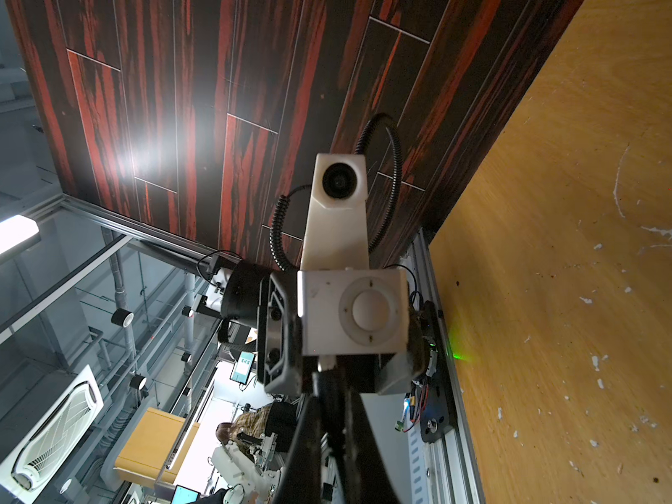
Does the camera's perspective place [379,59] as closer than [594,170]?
No

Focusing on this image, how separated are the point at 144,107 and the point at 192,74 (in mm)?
145

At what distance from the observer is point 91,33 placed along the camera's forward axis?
528 millimetres

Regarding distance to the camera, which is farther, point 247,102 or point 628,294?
point 247,102

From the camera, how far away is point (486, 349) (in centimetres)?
34.9

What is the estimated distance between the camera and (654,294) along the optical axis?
0.676ft

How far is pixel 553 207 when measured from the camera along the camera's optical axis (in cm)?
32.0

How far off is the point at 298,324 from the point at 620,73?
0.40 meters

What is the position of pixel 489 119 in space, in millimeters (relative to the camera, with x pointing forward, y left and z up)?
(544, -288, 233)

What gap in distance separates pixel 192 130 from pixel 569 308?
2.309 feet

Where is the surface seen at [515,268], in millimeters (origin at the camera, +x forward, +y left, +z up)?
(344, -213, -18)

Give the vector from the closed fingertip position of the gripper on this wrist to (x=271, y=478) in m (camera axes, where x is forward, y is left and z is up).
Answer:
(0.832, 0.210, -0.647)

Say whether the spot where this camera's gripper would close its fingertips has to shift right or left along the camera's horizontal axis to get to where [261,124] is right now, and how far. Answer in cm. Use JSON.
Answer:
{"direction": "left", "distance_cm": 15.5}

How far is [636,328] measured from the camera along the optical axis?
210 millimetres

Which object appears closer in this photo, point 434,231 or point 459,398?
point 459,398

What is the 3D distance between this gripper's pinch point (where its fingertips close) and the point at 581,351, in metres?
0.25

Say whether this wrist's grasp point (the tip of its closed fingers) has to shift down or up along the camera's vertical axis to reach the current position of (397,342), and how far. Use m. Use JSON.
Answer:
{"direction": "up", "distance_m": 0.019}

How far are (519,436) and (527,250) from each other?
0.18 m

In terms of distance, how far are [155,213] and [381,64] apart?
66.6cm

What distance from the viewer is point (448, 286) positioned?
0.48 meters

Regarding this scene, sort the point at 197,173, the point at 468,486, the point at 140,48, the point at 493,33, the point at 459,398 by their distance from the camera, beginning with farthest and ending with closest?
the point at 197,173
the point at 140,48
the point at 493,33
the point at 459,398
the point at 468,486

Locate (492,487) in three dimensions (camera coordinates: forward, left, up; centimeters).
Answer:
(28.2, -15.1, -21.3)

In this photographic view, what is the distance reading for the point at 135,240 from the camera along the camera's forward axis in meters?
0.79

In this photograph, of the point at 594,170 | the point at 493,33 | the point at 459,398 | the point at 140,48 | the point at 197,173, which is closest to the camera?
the point at 594,170

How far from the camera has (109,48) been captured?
54.0 centimetres

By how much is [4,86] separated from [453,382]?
284.5 cm

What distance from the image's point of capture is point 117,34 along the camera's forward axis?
52.5cm
